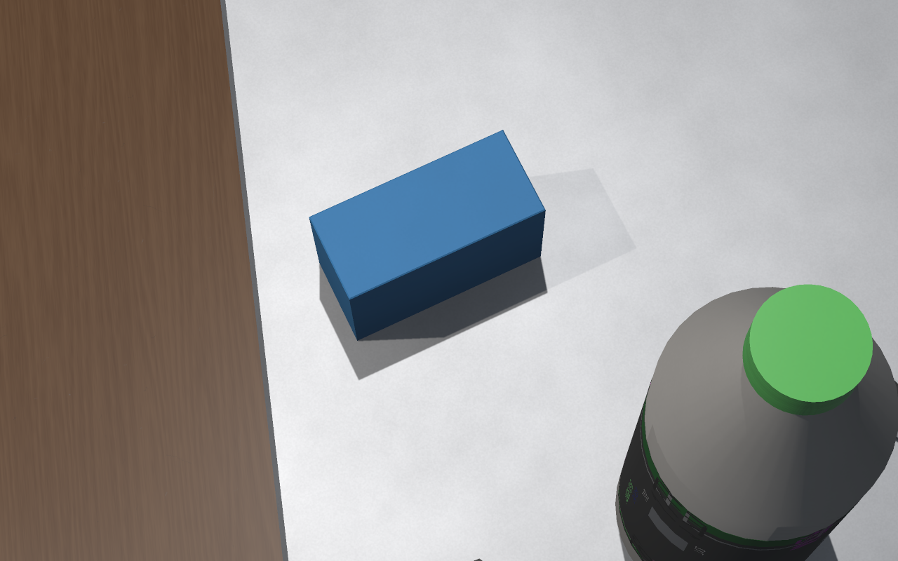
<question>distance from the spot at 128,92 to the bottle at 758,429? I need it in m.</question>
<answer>about 0.951m</answer>
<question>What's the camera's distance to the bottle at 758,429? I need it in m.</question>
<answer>about 0.499m</answer>
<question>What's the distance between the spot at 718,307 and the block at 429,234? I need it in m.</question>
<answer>about 0.138m</answer>
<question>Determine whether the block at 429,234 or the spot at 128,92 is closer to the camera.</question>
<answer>the block at 429,234</answer>
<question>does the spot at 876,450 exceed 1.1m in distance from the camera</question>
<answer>no</answer>
